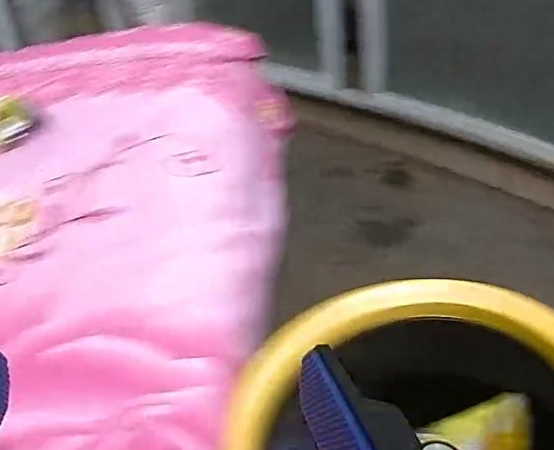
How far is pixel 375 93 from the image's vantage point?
134.2cm

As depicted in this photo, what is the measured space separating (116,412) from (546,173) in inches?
47.69

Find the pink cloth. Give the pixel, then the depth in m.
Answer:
[140, 345], 0.270 m

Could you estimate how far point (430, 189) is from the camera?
1.284 metres

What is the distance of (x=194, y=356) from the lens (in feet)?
0.888

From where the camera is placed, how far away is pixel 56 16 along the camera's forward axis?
67.53 inches

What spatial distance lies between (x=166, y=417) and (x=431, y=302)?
211mm

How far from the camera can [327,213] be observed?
1229 mm

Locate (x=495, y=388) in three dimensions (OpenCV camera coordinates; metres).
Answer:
(0.175, 0.123, 0.359)

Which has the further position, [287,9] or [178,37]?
[287,9]

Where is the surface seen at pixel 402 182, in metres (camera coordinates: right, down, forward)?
(0.331, -0.108, 1.314)

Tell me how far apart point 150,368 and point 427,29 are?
3.695ft

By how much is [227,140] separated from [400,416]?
422mm

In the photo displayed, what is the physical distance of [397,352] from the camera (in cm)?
37.3

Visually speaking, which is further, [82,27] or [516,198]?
[82,27]

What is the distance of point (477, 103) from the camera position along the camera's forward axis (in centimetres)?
117.5

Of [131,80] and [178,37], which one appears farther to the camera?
[178,37]

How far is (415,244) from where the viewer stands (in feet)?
3.689

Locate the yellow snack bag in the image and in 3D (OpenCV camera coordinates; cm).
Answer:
(489, 437), at (17.1, 15.7, 34.5)
